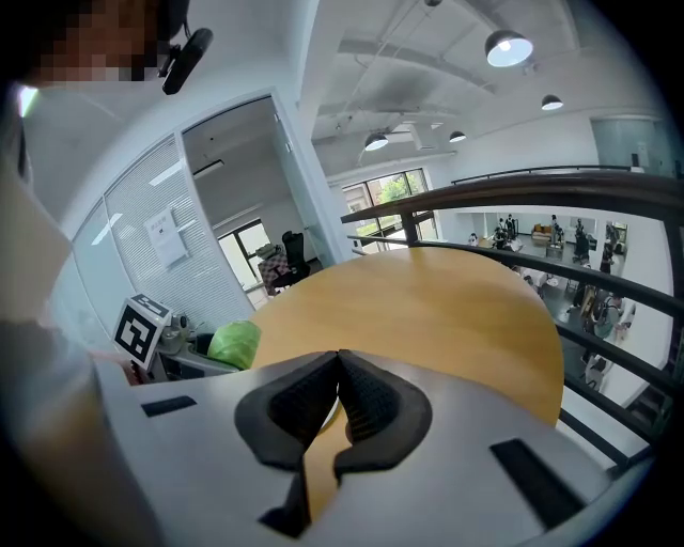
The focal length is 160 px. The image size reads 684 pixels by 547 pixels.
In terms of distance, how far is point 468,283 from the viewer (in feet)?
1.139

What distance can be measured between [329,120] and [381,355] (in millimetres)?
4536

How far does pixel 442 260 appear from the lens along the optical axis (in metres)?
0.507

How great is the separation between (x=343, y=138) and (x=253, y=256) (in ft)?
13.542

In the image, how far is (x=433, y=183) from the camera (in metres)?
5.285

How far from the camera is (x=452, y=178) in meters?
5.158

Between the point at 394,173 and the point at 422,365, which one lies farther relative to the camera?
the point at 394,173

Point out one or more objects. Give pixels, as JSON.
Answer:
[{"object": "black railing", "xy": [557, 184]}]

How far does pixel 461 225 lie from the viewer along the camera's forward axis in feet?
17.688

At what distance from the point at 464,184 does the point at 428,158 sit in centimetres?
639.5

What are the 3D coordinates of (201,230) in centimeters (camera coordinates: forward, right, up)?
(107.0, -117.5, 31.7)

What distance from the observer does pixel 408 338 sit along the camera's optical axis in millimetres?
286

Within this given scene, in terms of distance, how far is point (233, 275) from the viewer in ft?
4.094

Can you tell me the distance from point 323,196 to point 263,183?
3.110 metres

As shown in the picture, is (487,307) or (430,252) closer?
(487,307)

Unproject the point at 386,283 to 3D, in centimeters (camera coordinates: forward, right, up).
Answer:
(51.8, 14.6, -5.1)

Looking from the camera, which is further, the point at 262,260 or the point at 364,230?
the point at 364,230

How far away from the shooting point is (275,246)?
2.953 metres
